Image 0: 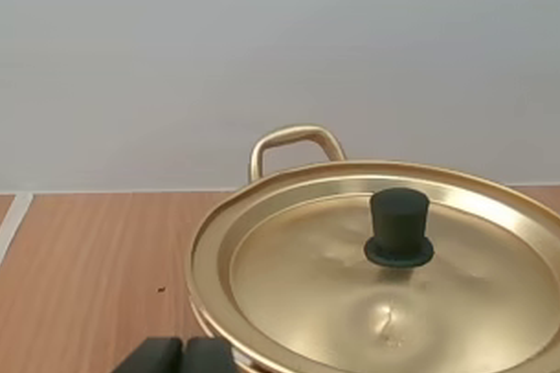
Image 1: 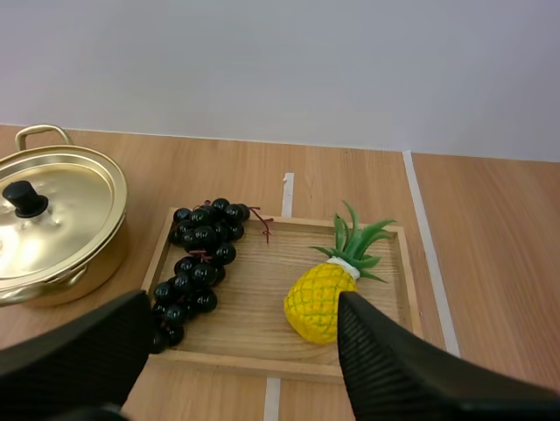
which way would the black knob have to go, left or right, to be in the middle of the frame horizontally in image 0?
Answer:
left
